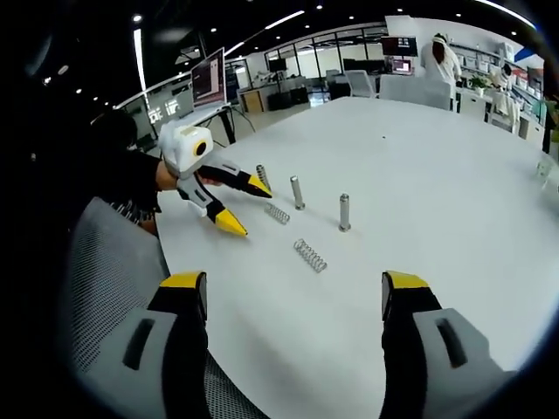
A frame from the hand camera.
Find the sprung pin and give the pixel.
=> (261, 175)
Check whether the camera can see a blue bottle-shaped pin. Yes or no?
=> No
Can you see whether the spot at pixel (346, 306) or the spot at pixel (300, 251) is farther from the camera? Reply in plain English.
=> Seen from the camera, of the spot at pixel (346, 306) and the spot at pixel (300, 251) the further one is the spot at pixel (300, 251).
